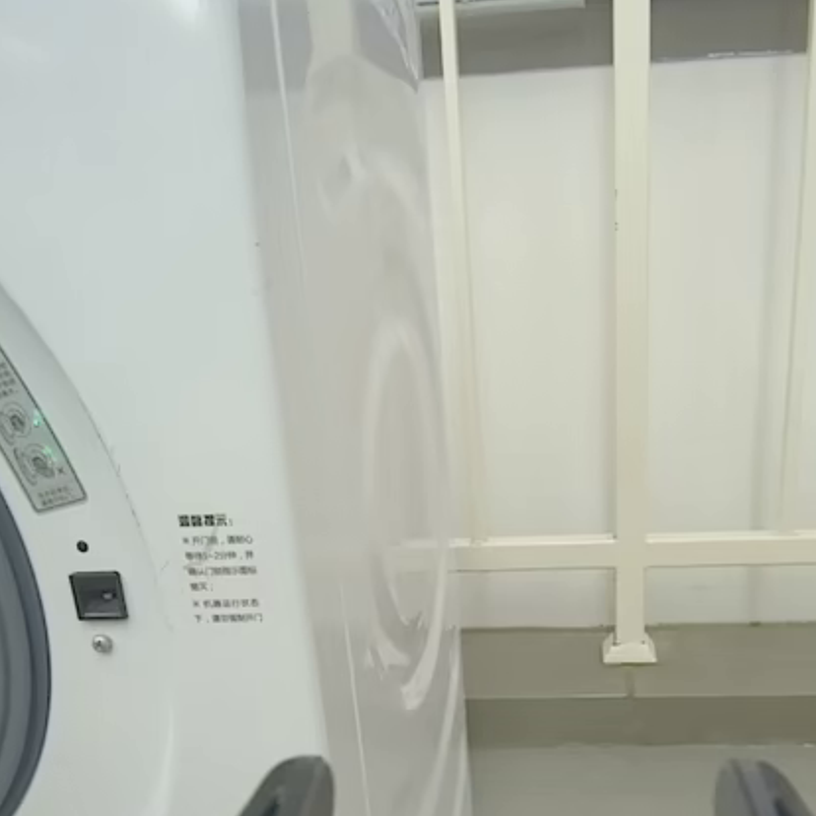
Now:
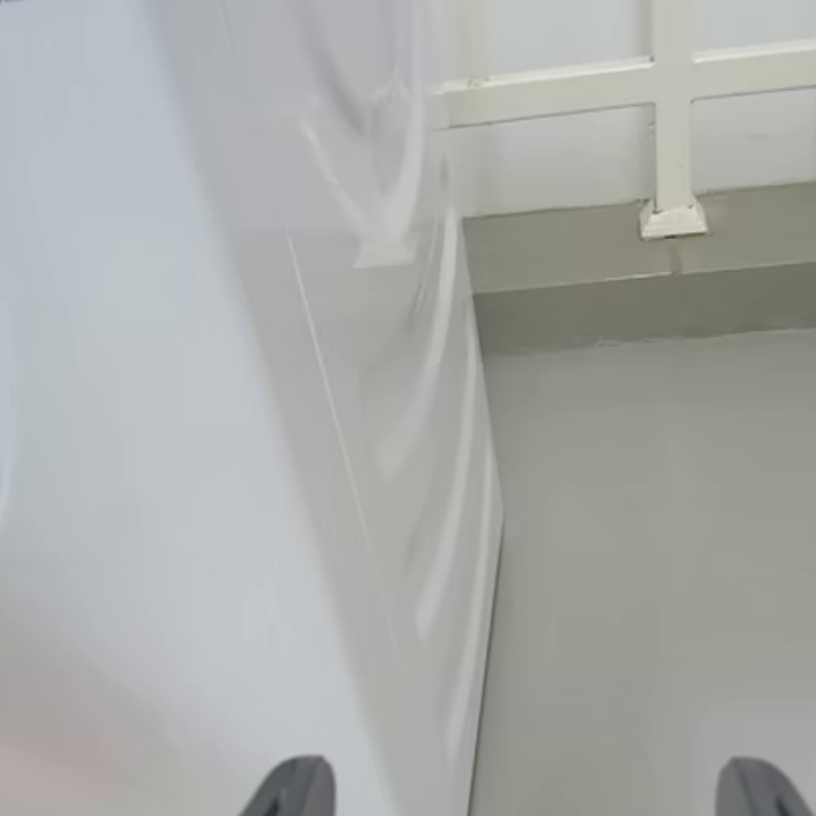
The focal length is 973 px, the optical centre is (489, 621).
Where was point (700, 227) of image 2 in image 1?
[651, 658]
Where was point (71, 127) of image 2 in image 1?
[243, 683]
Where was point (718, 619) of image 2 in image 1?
out of view
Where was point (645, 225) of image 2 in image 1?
[606, 653]
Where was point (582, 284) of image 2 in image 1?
[553, 698]
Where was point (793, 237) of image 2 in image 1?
[728, 671]
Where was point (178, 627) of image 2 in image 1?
out of view
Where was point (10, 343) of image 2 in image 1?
[166, 795]
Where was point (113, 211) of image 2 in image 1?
[257, 729]
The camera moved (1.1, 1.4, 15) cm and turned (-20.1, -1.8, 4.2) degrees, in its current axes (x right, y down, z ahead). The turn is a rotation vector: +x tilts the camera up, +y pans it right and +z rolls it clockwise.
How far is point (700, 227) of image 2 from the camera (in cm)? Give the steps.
Match in image 1: (651, 658)
Lens distortion: small
With the camera's turn undone = (651, 658) rotated by (20.1, 1.8, -4.2) degrees = (682, 291)
Disparity in y = 291 - 227 = 64 px
Pixels from centre = 291 - 621 = -330 px
Depth = (focal length * move down - pixels from centre * move ahead) / disparity = (973 * 1.4 - (-330) * 15) / 64 = (1362.2 - (-4950)) / 64 = 6312.2 / 64 = 98.6 cm
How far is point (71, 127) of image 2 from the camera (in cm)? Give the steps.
Match in image 1: (243, 683)
Lens distortion: small
With the camera's turn undone = (243, 683) rotated by (20.1, 1.8, -4.2) degrees = (260, 353)
Disparity in y = 353 - 127 = 226 px
Pixels from centre = 353 - 621 = -268 px
Depth = (focal length * move down - pixels from centre * move ahead) / disparity = (973 * 1.4 - (-268) * 15) / 226 = (1362.2 - (-4020)) / 226 = 5382.2 / 226 = 23.8 cm
